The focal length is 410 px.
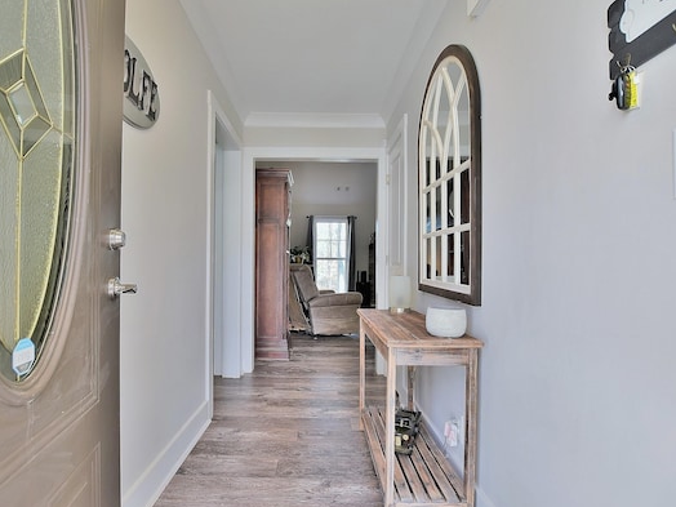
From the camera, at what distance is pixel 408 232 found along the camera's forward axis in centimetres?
290

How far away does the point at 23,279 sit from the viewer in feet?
1.88

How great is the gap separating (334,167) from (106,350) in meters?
7.09

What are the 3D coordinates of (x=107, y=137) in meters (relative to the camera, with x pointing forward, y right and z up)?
(0.79, -0.46, 0.23)

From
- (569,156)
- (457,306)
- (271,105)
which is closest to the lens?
(569,156)

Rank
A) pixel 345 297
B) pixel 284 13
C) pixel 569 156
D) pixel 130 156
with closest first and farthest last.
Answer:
pixel 569 156 → pixel 130 156 → pixel 284 13 → pixel 345 297

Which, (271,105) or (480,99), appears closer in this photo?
(480,99)

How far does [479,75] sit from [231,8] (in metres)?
1.40

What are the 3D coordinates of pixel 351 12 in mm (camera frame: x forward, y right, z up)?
(2293, 68, 1317)

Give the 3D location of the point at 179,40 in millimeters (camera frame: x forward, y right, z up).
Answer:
(2053, -802, 1074)

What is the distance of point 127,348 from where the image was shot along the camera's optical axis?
147cm

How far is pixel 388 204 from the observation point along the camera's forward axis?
12.3 feet

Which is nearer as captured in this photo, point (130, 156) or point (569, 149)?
point (569, 149)

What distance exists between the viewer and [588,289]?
3.41 ft

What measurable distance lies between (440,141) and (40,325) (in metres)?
1.94

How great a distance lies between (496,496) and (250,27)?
2.60 metres

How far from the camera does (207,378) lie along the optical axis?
258 centimetres

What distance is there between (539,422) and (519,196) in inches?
27.2

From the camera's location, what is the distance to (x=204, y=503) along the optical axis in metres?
1.71

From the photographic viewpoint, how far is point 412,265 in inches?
110

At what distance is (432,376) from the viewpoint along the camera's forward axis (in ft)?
7.36

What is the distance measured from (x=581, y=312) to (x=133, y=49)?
5.50 feet

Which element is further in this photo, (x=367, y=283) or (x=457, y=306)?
(x=367, y=283)
